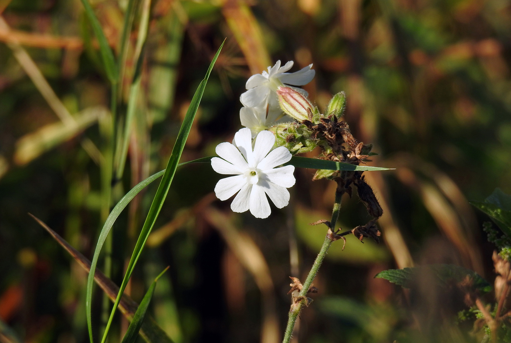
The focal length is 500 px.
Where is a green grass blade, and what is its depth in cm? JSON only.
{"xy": [328, 165], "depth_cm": 16.6}
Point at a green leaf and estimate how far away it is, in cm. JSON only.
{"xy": [436, 272], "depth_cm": 17.5}
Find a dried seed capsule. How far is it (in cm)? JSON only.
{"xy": [369, 198], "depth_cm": 17.1}
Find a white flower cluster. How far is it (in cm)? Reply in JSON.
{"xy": [260, 151], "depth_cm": 16.9}
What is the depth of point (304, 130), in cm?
17.7
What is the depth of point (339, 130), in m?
0.174
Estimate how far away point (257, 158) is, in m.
0.170
